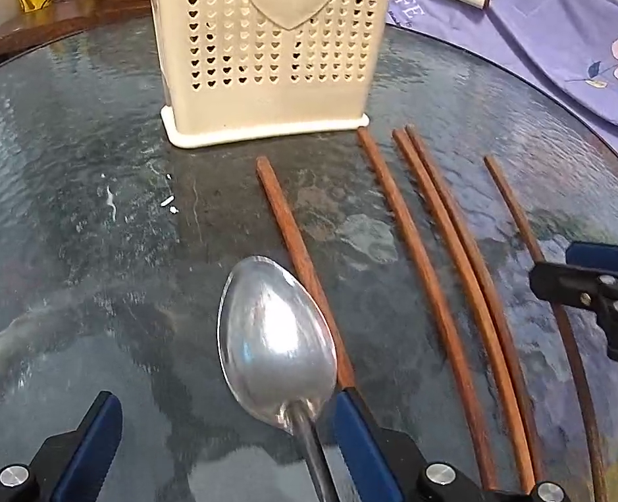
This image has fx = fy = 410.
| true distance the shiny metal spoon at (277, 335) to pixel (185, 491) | 0.06 meters |
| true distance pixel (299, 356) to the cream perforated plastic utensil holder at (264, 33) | 0.17 meters |
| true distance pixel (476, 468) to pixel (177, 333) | 0.12 meters |
